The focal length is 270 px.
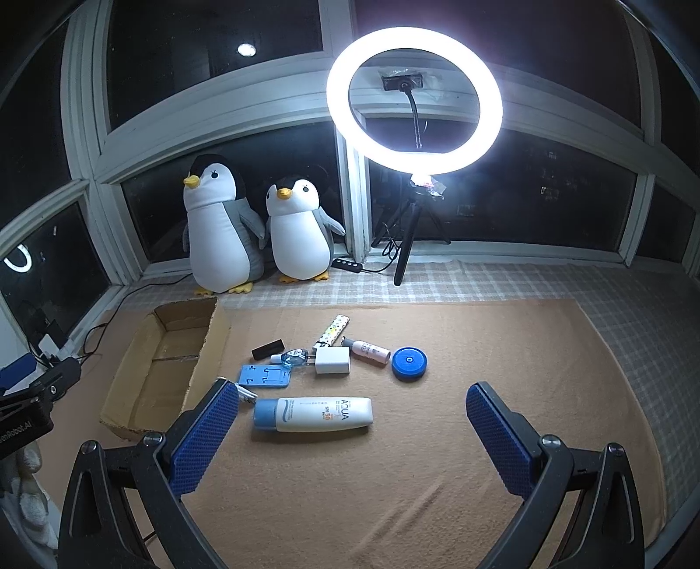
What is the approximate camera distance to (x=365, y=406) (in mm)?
306

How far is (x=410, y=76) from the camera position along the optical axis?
0.319 meters

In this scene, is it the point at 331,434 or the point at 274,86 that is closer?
the point at 331,434

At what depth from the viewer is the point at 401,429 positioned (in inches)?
11.73

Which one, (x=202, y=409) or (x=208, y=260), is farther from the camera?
(x=208, y=260)

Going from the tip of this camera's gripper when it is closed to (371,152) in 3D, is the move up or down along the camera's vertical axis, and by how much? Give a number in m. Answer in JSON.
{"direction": "up", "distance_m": 0.289}

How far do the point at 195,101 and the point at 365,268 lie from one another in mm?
528

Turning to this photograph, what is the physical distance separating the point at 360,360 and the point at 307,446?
0.483 feet

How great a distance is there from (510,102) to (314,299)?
583 millimetres

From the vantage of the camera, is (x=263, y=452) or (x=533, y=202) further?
(x=533, y=202)

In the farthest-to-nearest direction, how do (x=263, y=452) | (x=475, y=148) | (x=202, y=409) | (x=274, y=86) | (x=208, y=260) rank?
(x=208, y=260) > (x=274, y=86) > (x=475, y=148) > (x=263, y=452) > (x=202, y=409)

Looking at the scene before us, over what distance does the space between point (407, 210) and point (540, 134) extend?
380 mm

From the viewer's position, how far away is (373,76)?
0.343 meters

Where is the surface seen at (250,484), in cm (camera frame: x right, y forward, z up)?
(-11.8, 24.7, -21.0)

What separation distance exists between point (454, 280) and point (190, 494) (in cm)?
58.3

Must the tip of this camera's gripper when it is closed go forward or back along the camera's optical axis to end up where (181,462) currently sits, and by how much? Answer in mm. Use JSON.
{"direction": "back", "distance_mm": 70}

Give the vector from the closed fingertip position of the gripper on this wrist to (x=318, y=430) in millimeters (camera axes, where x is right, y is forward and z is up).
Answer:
(-39, 161, -111)

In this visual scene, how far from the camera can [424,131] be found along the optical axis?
0.427m

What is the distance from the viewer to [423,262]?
587 mm

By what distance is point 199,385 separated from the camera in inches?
12.12

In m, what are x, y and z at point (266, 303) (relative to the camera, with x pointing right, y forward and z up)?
(-0.168, 0.516, 0.001)

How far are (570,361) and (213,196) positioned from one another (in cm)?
71.0

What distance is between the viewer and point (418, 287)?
519 millimetres

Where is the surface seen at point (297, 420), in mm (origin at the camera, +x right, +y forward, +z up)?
(-63, 290, -136)

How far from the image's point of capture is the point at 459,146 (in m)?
0.347

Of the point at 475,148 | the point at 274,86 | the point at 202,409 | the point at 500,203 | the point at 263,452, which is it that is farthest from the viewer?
the point at 500,203

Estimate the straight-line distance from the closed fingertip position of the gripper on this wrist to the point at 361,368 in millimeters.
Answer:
254
